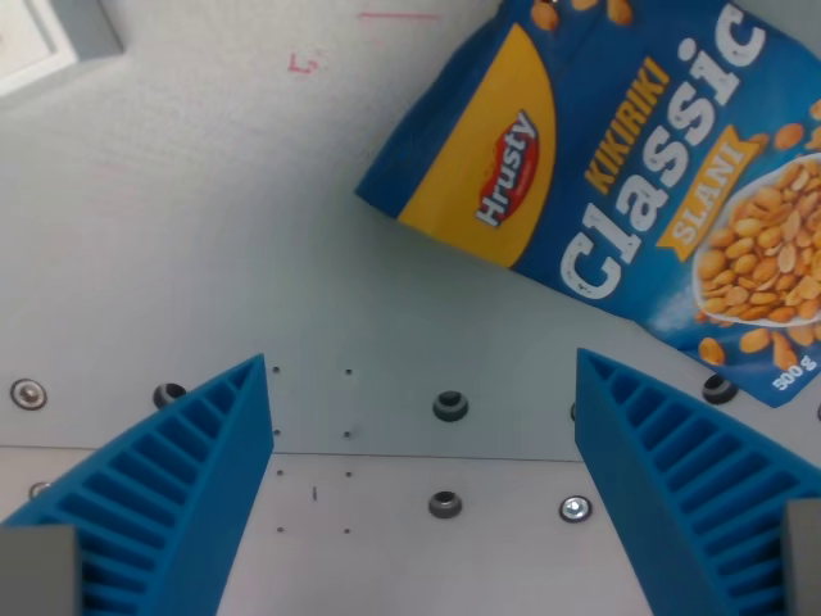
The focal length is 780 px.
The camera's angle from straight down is 22°.
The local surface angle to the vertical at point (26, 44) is 74°.
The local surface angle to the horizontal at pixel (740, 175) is 8°.
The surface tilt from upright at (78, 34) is 1°.
